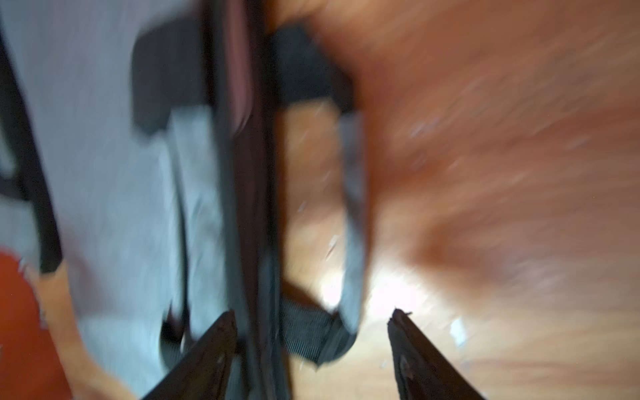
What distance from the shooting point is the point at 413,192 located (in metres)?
0.11

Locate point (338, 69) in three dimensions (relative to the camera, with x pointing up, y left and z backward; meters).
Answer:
(0.061, -0.011, -0.114)

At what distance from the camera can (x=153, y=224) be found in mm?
145

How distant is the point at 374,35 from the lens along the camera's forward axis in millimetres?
105

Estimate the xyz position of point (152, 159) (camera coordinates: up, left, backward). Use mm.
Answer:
(23, 100, -137)

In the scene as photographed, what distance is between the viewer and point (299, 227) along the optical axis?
14.3 centimetres

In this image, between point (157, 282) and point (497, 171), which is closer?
point (497, 171)

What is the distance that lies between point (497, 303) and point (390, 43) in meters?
0.12

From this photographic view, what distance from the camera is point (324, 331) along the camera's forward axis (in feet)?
0.48

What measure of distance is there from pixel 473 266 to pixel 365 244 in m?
0.05

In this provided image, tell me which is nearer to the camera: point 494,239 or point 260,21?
point 494,239

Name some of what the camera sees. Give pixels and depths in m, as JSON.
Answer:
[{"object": "blurred strap", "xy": [353, 208], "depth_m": 0.124}]

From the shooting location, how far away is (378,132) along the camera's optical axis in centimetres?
11.2

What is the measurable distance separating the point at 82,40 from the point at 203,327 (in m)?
0.20

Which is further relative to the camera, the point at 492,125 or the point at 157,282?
the point at 157,282

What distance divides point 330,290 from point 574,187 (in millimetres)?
121

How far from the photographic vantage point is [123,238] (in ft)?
0.54

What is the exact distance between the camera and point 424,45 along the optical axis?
0.319 feet
